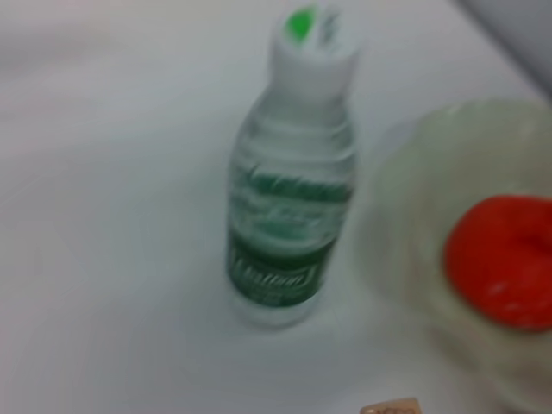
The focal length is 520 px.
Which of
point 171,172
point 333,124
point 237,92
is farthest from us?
point 237,92

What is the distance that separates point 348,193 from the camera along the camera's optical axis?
0.748 ft

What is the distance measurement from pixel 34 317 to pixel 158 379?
3.15 inches

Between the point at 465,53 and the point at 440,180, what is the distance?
0.181 metres

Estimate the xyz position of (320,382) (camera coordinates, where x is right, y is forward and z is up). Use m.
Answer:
(0.021, 0.291, -0.097)

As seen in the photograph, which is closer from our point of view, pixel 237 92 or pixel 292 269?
pixel 292 269

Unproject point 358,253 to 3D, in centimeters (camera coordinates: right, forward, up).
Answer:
(5.0, 34.2, -2.9)

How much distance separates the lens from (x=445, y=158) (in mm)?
353

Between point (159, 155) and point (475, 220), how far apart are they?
21.6cm

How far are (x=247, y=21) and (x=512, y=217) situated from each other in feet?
0.974

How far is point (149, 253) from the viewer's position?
32.7 centimetres

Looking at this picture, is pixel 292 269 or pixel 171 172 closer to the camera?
pixel 292 269

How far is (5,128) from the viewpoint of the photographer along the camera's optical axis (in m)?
0.374

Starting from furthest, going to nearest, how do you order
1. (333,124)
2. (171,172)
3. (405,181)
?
(171,172), (405,181), (333,124)

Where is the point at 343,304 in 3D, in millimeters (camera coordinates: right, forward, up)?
(38, 320, -59)

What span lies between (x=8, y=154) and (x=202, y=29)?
0.196 m

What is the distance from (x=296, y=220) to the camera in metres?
0.225

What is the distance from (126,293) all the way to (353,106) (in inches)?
9.08

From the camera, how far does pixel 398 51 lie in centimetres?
47.1

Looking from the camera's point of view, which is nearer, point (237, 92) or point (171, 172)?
point (171, 172)

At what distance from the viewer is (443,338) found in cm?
31.4

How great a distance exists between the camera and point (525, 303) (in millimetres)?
296

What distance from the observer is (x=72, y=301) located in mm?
304
